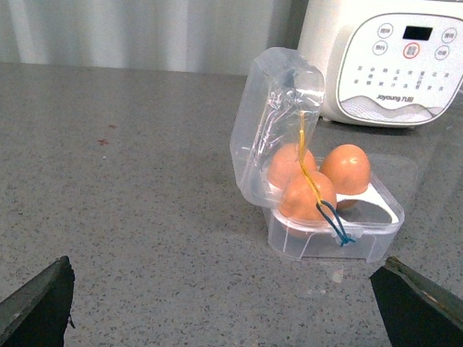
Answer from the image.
Using the white appliance near (390,37) as the anchor, say whether the egg near (284,168) is right or left of it in the image. Answer: left
relative to the white appliance near (390,37), is the egg near (284,168) down or up in the photo Answer: down
From the camera's point of view, does the white appliance near (390,37) need to move closer or farther to get to the egg near (284,168)? Answer: closer
